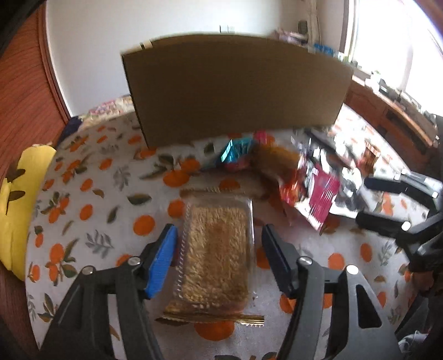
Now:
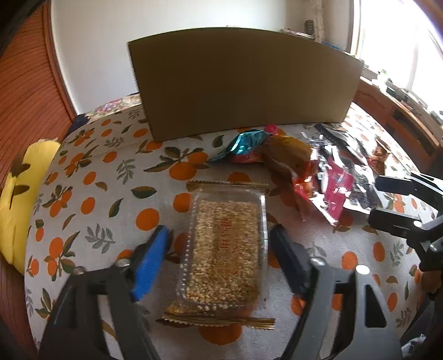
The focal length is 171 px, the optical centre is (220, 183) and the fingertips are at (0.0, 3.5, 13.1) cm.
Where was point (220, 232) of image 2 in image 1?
[211, 237]
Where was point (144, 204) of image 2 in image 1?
[140, 211]
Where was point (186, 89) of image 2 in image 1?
[179, 98]
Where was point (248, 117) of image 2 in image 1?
[239, 122]
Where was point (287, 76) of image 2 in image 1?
[277, 83]
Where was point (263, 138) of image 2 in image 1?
[252, 146]
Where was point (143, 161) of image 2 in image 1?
[138, 169]
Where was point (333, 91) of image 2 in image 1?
[323, 97]
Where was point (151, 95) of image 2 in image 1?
[145, 105]
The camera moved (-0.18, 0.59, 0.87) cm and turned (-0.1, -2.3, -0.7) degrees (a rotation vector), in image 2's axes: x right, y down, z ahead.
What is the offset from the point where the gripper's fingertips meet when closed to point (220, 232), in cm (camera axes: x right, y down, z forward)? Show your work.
Same point in image 1: (211, 237)
Lens distortion: small
Corrected for the turn = (211, 237) rotated by (0.1, 2.3, 0.7) degrees = (217, 237)
Shift in y = 237 - 232 = 5 px, too small to triangulate
Depth by eye ≈ 10.1 cm
Right of the camera = (x - centre x) · depth / focal length = (220 - 220) · 10.1 / 171 = 0.0 cm
Down from the camera = (y - centre y) · depth / focal length = (232 - 183) · 10.1 / 171 = 2.9 cm
From the fingertips = (right, down, depth) - fingertips = (0.0, 2.9, 10.1) - (0.0, 3.5, 13.1) = (0.0, -0.6, -3.0) cm
Between the fingers? maybe
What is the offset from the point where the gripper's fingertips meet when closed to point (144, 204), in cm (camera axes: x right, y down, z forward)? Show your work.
Same point in image 1: (140, 211)
Lens distortion: small
Corrected for the turn = (140, 211) rotated by (0.1, 2.3, 0.7) degrees = (148, 209)
Shift in y = 209 - 204 = 5 px, too small to triangulate
Depth by eye ≈ 13.7 cm
Right of the camera ≈ -6.6 cm
Down from the camera ≈ 1.8 cm
From the fingertips = (right, down, depth) - fingertips = (-6.6, 1.8, 13.7) - (0.0, 3.5, 13.1) = (-6.6, -1.7, 0.6) cm
Between the fingers? no
